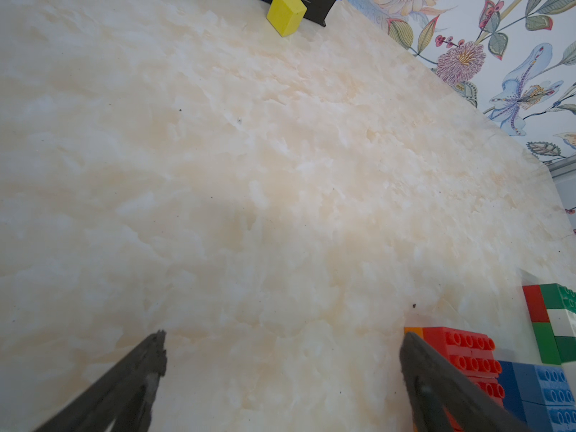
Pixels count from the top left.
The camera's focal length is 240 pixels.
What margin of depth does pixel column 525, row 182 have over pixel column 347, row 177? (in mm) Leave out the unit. 267
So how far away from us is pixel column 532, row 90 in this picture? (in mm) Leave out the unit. 523
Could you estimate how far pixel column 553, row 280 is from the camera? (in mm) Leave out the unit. 432
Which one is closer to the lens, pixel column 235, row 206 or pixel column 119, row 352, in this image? pixel column 119, row 352
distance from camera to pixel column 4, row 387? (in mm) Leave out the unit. 109
